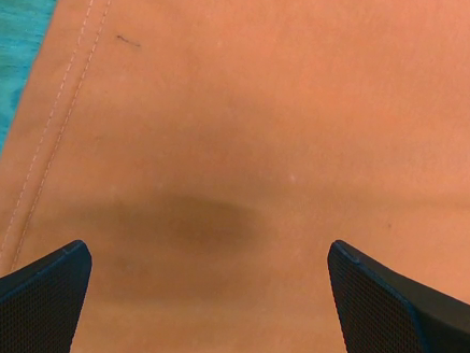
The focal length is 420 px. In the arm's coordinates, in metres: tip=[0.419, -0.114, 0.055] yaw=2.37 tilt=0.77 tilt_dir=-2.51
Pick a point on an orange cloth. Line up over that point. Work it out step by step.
Orange cloth: at (244, 101)
Going straight down, the gripper lands at: (196, 230)
Gap right in the picture: about 0.021 m
Gap up in the picture: about 0.056 m
Picture right, in the arm's axes = (cos(yaw), sin(yaw)) = (cos(2.37), sin(2.37)) = (-0.717, 0.697)
Picture up, in the arm's axes = (-sin(yaw), cos(yaw)) = (-0.697, -0.717)
Move = gap right * picture right + gap up * picture up = 0.021 * (-0.717, 0.697) + 0.056 * (-0.697, -0.717) = (-0.054, -0.026) m
New position = tip + move = (0.419, -0.114) + (-0.054, -0.026) = (0.365, -0.140) m
Length of the move = sqrt((-0.054)^2 + (-0.026)^2) = 0.060 m
Lined up to begin with (within 0.02 m)? 0.060 >= 0.02, so no
